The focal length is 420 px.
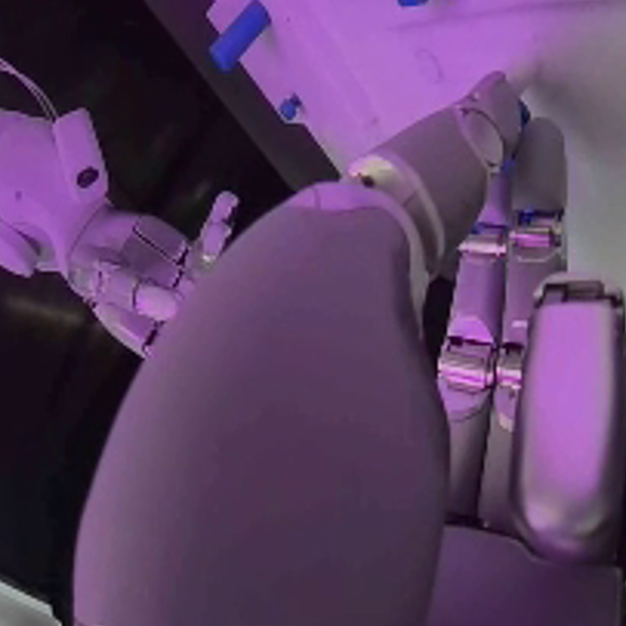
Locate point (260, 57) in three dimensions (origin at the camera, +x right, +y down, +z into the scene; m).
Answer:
(-0.044, -0.153, 0.298)

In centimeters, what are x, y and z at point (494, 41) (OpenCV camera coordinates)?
(6.1, -7.7, 12.6)

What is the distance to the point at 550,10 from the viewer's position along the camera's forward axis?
97 mm

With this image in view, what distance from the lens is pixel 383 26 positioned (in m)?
0.168

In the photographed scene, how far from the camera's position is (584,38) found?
0.308 ft

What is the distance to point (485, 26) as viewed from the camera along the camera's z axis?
0.124m

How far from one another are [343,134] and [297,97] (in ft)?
0.150

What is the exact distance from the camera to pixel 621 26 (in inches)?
3.18

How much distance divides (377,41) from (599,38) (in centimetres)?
11.7

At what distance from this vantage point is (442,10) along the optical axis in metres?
0.126

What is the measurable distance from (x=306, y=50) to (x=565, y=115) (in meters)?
0.160

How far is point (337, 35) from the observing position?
211 millimetres

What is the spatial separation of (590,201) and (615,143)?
0.036 m

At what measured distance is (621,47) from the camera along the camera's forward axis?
0.085 meters

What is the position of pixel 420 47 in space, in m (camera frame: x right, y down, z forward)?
(0.044, -0.092, 0.164)

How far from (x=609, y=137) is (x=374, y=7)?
10.4cm

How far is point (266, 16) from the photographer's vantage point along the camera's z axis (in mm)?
228
